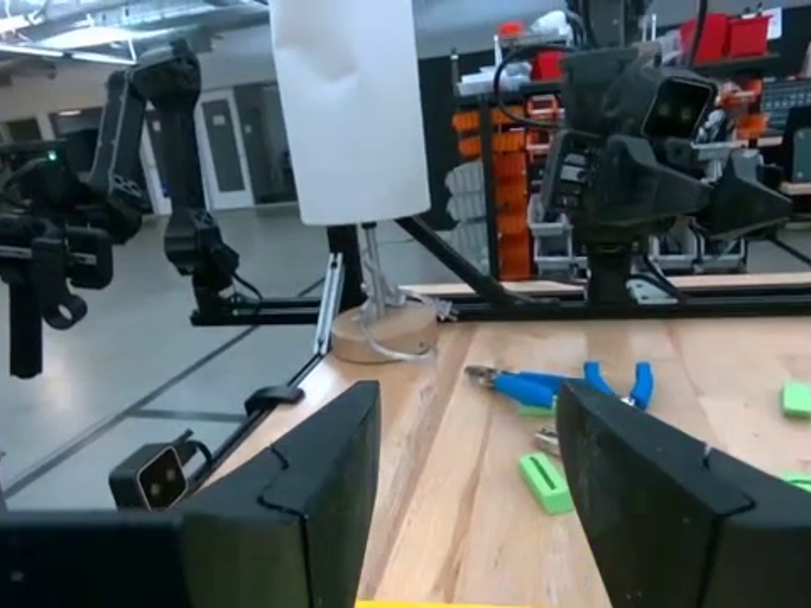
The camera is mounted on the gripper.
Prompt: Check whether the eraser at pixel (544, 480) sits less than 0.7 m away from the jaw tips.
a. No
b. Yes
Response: b.

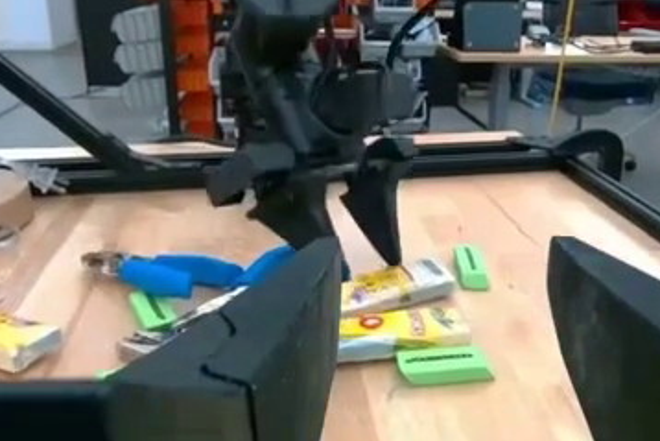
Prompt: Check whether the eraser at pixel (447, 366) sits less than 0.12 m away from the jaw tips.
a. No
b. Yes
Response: a.

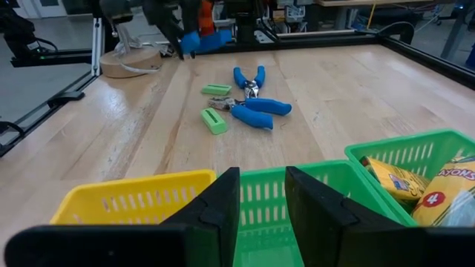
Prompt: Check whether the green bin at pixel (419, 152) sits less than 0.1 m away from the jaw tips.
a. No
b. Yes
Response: a.

